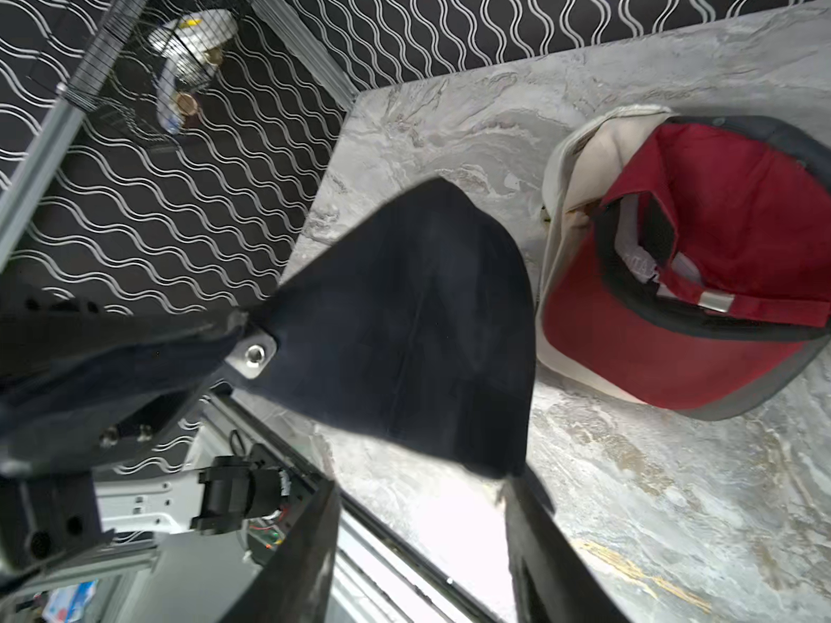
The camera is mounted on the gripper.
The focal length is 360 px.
The Euclidean distance from the gripper fingertips to the red cap located at (729, 251) is 14.2 inches.
Along the tool axis, the cream cap located at (587, 152) sits beyond the tool tip by 12.2 inches.
For the fingers to point right at the cream cap located at (587, 152), the wrist-cam view says move up.
Taken left-right from the claw, the cream cap located at (587, 152) is located 6.2 inches right.
